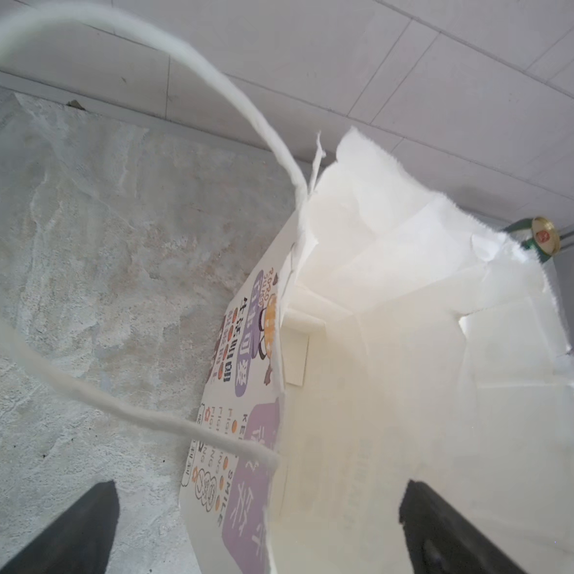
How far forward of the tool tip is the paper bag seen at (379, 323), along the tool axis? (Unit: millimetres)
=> 178
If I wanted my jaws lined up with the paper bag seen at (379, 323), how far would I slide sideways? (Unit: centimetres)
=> 10.4 to the right
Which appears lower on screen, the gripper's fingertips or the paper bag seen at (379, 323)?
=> the gripper's fingertips
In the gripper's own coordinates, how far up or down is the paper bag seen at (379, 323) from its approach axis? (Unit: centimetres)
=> 4.8 down
